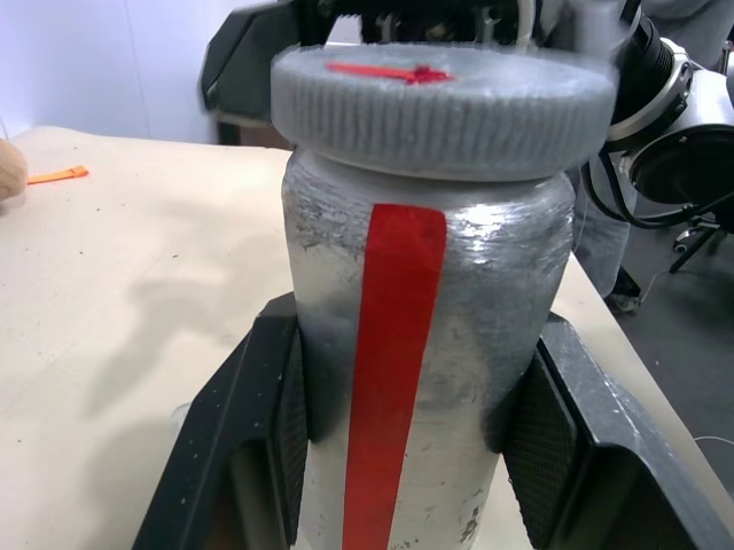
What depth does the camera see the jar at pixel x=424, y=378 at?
6.4 cm from the camera.
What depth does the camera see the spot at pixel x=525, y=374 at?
7.2 cm from the camera.
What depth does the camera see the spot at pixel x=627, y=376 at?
32.9 cm from the camera.
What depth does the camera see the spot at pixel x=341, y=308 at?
6.3 cm from the camera.
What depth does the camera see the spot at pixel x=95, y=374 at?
28.0 cm from the camera.
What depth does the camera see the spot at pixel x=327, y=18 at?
13.0 cm from the camera.
